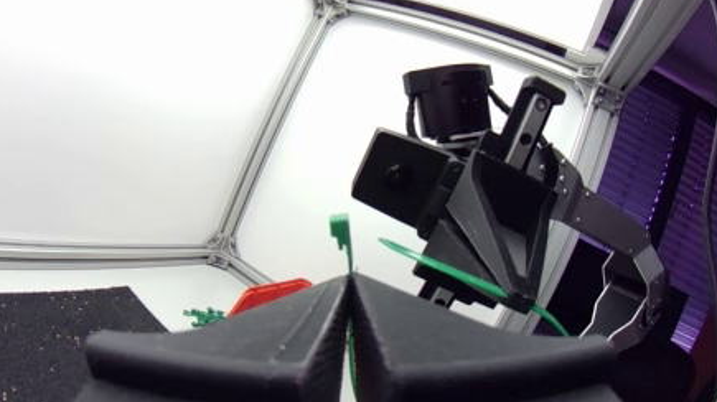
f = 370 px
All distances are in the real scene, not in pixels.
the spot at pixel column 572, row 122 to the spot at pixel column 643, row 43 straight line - 11.7 inches
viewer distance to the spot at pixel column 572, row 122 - 28.1 inches
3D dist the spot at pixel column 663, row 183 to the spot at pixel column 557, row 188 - 107.5 inches
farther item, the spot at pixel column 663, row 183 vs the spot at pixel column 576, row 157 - the spot at pixel column 663, row 183
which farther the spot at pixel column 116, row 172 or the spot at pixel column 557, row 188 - the spot at pixel column 116, row 172
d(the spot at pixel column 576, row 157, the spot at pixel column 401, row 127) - 15.7 inches
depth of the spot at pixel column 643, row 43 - 16.7 inches
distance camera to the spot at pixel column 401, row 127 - 33.4 inches
